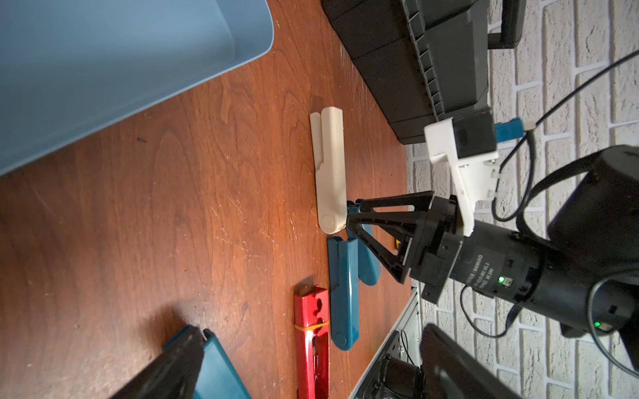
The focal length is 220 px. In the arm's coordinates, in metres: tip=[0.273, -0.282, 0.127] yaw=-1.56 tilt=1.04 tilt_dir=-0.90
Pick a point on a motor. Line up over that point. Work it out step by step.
Motor: pixel (484, 268)
Where the gripper would land: (188, 287)
Gap right in the image: about 0.152 m
Gap up in the image: about 0.009 m
Image right, in the arm's axes = (cos(yaw), sin(yaw)) = (cos(-1.56), sin(-1.56)) = (0.011, -1.000)
Image up, in the arm's axes = (-sin(yaw), cos(yaw)) = (1.000, 0.011)
Move = gap right * image right + gap up * image up = 0.152 * (0.011, -1.000) + 0.009 * (1.000, 0.011) = (0.011, -0.152) m
Target = tip + move = (0.273, -0.282) + (0.011, -0.152) = (0.284, -0.434) m
Length of the move = sqrt(0.011^2 + (-0.152)^2) = 0.152 m
Lined up to begin with (within 0.02 m)? 0.152 >= 0.02, so no
